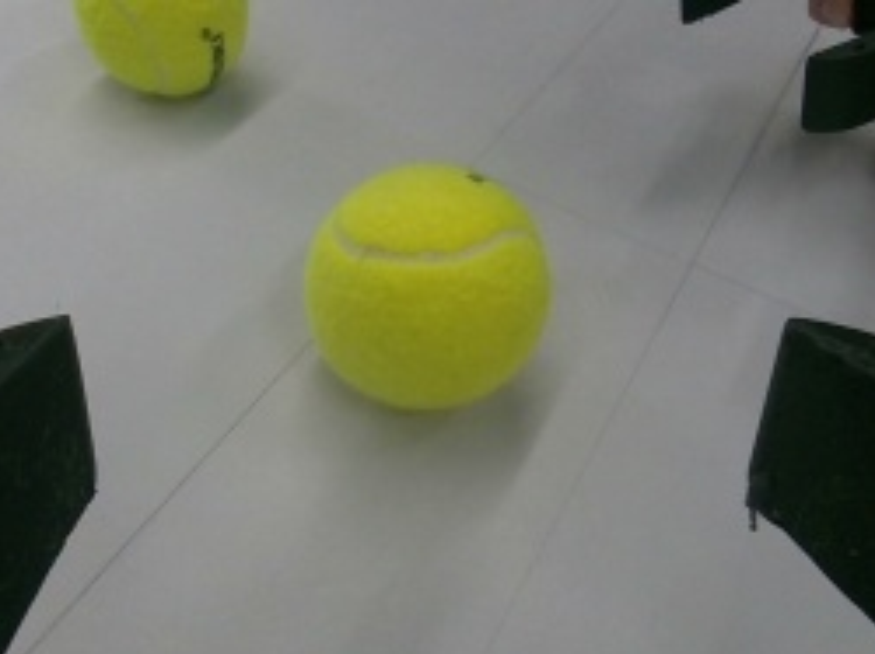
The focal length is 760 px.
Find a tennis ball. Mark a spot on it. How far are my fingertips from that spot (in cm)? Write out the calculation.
Where the fingertips would meet: pixel (407, 386), depth ≈ 10.8 cm
Tennis ball: pixel (428, 271), depth ≈ 18.1 cm
Ahead = object depth - fingertip depth = 18.1 - 10.8 = 7.3 cm
Right of the fingertips ≈ 0.8 cm
Down from the fingertips ≈ -3.1 cm
Distance = sqrt(ahead^2 + right^2 + down^2) = sqrt(7.3^2 + 0.8^2 + (-3.1)^2) = 8.0 cm
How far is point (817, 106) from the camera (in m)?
0.211
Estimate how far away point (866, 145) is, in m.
0.330
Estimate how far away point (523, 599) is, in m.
0.195
